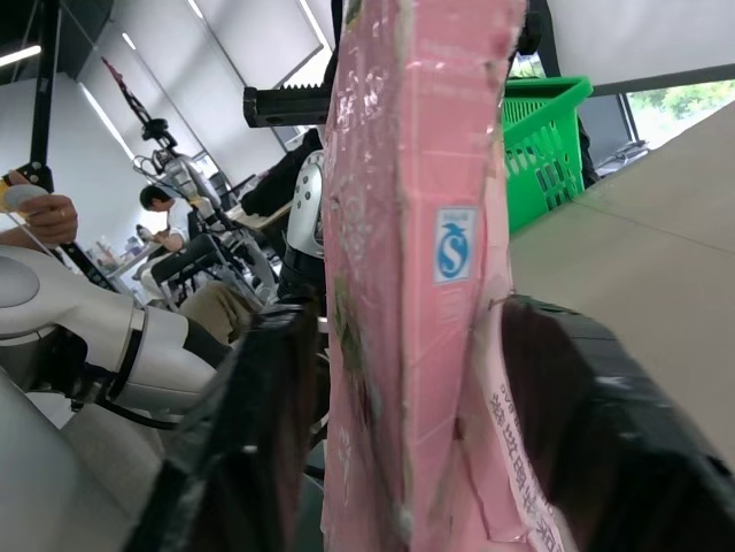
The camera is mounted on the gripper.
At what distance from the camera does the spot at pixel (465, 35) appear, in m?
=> 0.061
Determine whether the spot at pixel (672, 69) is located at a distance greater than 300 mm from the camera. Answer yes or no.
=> Yes.
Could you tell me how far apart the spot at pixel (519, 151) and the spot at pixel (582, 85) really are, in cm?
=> 9.6
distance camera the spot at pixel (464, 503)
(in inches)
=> 3.5
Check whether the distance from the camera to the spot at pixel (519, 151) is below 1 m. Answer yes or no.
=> Yes.
